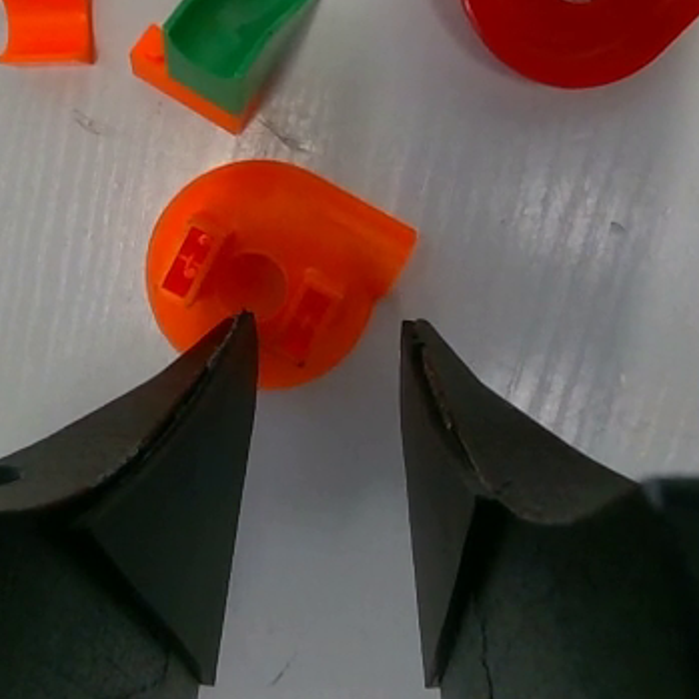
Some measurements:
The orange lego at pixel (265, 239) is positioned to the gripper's left.
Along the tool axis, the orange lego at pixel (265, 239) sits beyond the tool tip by 0.6 in.
